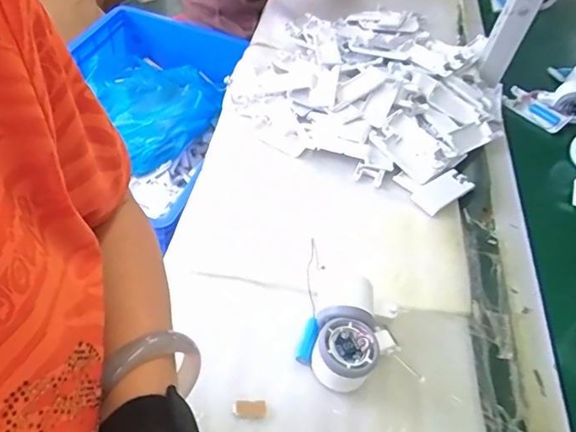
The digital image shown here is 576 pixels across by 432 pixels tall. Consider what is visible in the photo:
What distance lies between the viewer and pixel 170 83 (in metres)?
0.929

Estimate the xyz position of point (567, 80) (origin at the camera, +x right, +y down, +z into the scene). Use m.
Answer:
(0.501, -0.250, 0.940)

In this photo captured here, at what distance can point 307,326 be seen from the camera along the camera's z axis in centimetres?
55.0

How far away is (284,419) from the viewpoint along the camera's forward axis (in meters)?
0.492

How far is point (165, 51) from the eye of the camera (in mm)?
1083

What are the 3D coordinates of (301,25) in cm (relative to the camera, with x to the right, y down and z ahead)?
(2.2, -35.9, 89.7)

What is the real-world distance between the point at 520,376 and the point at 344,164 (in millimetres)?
325

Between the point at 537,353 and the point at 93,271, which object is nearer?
the point at 93,271

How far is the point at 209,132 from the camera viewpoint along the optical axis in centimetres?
98.1

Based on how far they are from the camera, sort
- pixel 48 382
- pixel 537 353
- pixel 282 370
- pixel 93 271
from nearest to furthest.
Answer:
pixel 48 382 < pixel 93 271 < pixel 282 370 < pixel 537 353

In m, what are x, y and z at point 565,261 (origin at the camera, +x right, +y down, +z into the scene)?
(0.413, 0.064, 0.806)

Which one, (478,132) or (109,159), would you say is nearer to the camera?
(109,159)

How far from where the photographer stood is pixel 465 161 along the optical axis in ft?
2.451

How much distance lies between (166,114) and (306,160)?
33.2 cm

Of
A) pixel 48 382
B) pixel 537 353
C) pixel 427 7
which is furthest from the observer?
pixel 427 7

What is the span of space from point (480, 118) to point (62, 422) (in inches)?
29.76

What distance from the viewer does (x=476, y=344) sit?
584 millimetres

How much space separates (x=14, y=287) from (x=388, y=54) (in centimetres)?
78.9

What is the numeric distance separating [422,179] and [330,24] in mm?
365

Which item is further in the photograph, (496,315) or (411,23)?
(411,23)

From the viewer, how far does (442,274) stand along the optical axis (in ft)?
2.048

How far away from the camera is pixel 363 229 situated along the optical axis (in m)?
0.639

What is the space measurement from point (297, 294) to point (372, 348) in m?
0.111
